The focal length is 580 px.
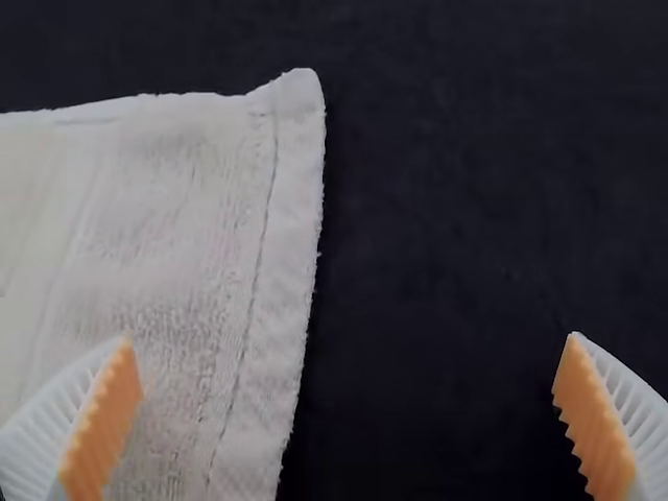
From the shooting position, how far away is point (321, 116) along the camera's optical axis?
148 millimetres

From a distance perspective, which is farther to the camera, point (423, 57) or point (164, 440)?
point (423, 57)

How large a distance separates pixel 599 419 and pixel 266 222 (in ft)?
0.284

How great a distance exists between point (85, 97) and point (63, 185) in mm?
38

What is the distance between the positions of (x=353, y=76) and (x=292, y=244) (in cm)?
5.8

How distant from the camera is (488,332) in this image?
12.0cm

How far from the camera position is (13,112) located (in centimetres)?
17.4

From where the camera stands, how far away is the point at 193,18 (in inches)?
7.14

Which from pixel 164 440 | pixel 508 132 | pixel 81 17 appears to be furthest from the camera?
pixel 81 17

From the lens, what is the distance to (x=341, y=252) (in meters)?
0.133

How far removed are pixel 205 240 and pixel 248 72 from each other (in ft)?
0.196

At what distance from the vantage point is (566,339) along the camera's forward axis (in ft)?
0.382

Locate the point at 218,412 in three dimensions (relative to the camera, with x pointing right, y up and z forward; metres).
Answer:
(-0.026, -0.032, 0.116)

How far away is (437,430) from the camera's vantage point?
11.2 cm

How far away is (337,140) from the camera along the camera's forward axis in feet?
0.485

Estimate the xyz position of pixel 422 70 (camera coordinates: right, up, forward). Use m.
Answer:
(0.023, 0.055, 0.156)

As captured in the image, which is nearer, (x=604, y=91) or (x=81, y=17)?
(x=604, y=91)

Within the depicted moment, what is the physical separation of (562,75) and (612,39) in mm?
32

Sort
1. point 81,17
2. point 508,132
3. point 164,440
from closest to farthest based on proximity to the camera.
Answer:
1. point 164,440
2. point 508,132
3. point 81,17

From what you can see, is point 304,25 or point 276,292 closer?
point 276,292

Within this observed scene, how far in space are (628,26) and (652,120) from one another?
0.150 feet

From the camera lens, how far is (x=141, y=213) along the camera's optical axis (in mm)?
141

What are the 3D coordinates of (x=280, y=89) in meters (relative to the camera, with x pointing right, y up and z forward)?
(-0.017, 0.049, 0.154)
